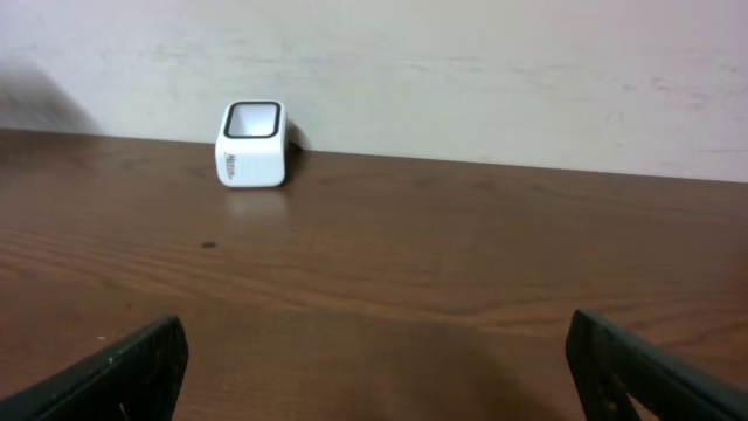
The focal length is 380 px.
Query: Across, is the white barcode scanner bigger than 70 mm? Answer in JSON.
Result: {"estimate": true}
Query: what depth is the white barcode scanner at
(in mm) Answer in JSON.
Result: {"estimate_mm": 477}
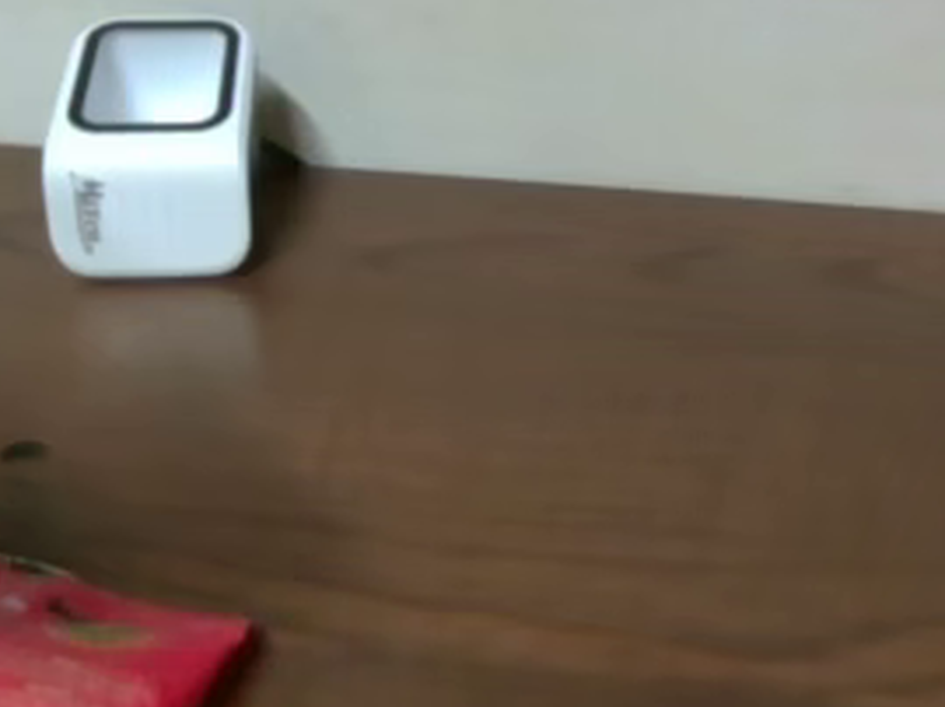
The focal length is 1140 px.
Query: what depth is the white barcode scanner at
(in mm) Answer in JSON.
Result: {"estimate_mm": 479}
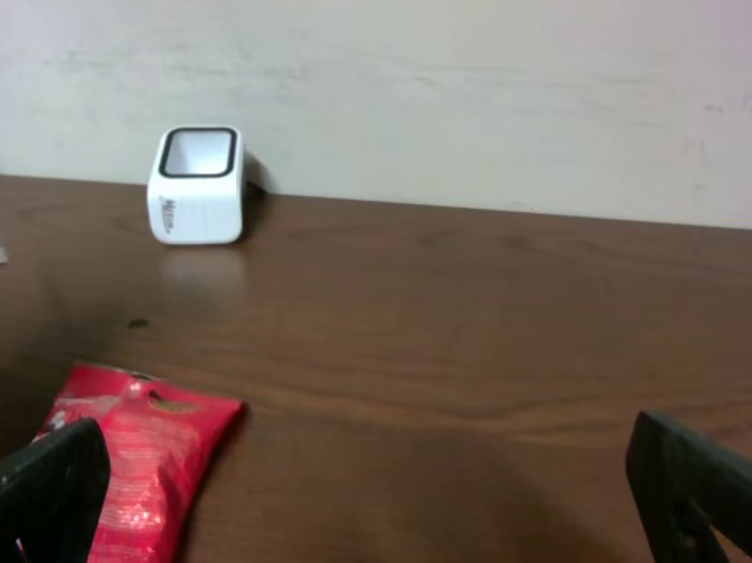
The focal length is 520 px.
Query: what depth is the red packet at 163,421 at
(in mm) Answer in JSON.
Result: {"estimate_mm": 271}
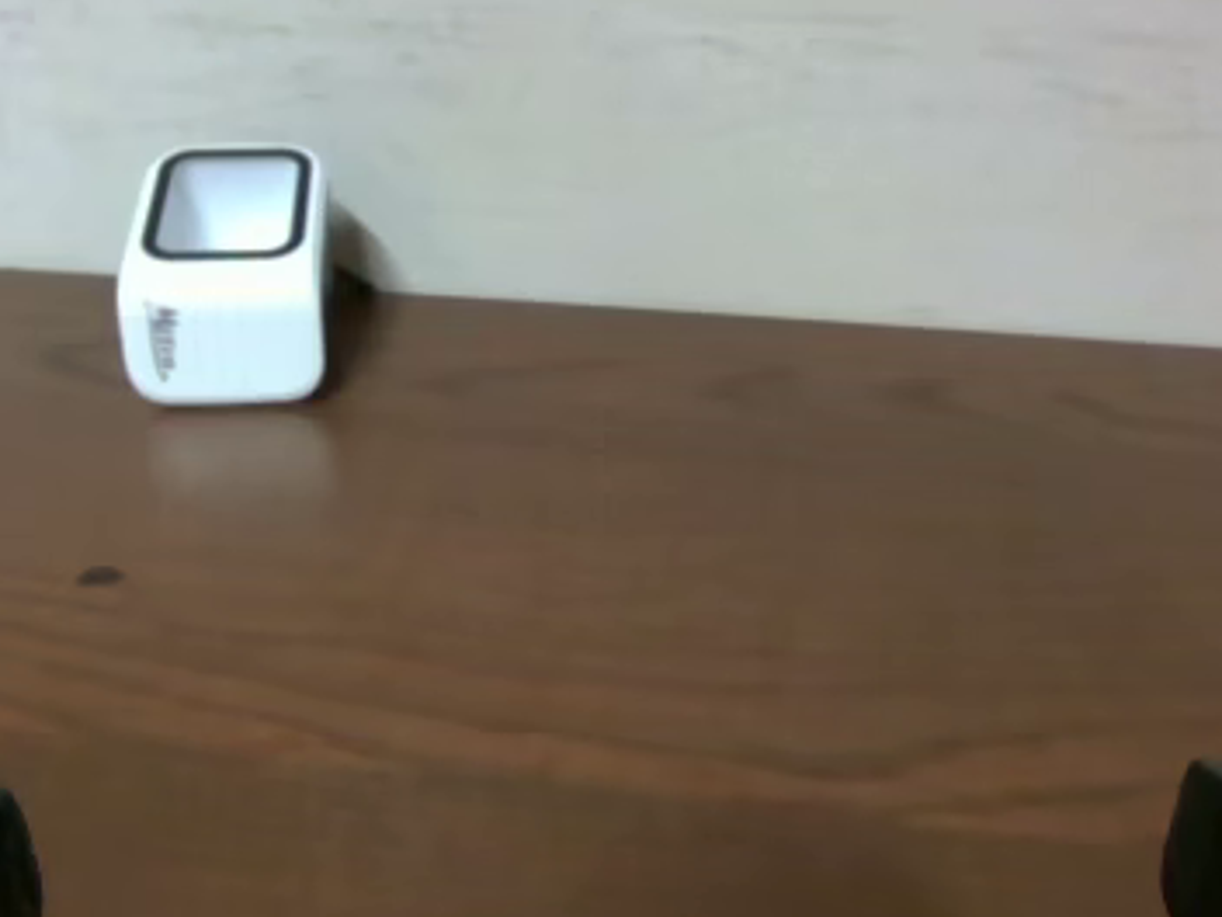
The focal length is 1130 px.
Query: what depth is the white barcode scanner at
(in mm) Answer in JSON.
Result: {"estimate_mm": 478}
